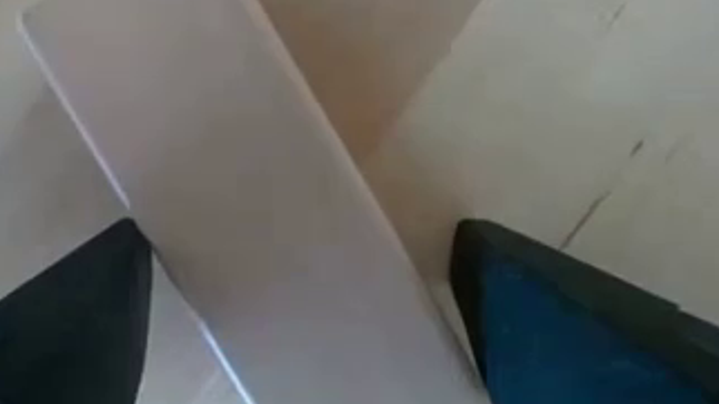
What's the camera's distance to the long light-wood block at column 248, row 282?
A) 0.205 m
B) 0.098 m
B) 0.098 m
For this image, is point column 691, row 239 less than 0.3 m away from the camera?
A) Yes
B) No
A) Yes
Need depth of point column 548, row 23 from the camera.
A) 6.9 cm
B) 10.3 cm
B) 10.3 cm
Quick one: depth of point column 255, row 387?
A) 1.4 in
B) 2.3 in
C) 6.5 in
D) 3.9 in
D) 3.9 in
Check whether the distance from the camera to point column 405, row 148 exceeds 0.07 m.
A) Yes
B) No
A) Yes
